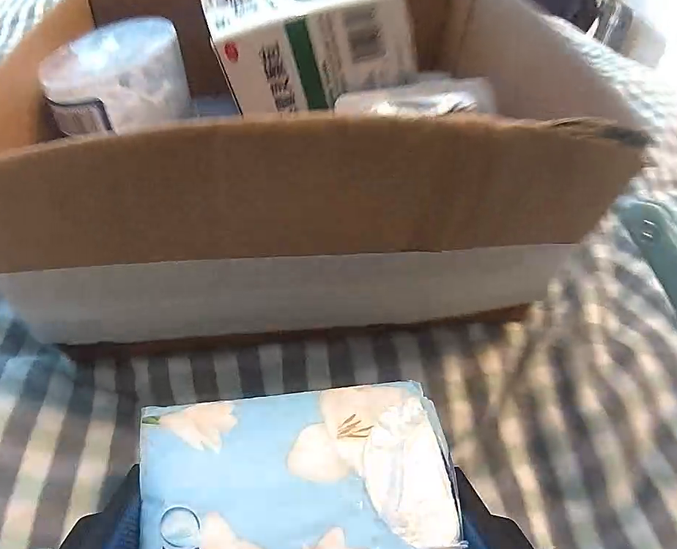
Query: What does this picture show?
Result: A gripper holds a blue pack with pale flowers on it in front of an open cardboard box containing a few packaged items, on a striped or checked cloth.
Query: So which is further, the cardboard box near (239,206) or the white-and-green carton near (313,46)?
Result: white-and-green carton
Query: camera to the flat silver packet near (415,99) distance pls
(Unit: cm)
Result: 18.5
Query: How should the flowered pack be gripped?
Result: Gently, by its sides, without squashing it.
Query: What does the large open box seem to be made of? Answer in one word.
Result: Cardboard
